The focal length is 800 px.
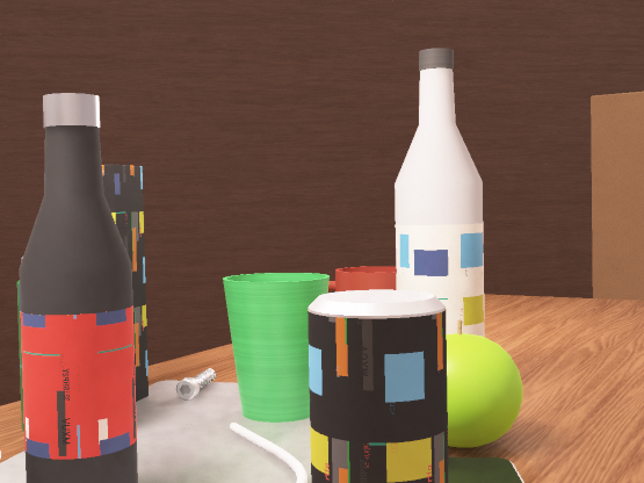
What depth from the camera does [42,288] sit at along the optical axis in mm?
409

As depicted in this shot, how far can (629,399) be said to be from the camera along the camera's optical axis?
68.6 centimetres

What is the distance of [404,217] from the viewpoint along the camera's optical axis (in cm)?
68.9

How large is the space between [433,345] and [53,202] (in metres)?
0.229

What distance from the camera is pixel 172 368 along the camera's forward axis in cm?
84.4

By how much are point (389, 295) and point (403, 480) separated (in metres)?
0.069

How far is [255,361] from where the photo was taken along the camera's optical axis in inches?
24.44

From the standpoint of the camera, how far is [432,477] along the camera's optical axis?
0.295m

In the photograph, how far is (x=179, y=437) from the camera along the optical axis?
1.931ft

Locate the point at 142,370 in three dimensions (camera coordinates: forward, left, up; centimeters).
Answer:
(70.6, 16.0, -11.5)

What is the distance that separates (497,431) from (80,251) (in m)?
0.296

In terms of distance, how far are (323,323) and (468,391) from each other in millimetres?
255

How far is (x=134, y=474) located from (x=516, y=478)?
21.8 cm

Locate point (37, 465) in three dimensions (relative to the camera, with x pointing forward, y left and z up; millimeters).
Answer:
(416, 149, -117)

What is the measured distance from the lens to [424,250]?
2.221ft

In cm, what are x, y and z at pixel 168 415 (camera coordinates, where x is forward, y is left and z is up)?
(65.1, 12.5, -14.2)

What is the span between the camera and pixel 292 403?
2.051ft

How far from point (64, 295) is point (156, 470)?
16.2 centimetres
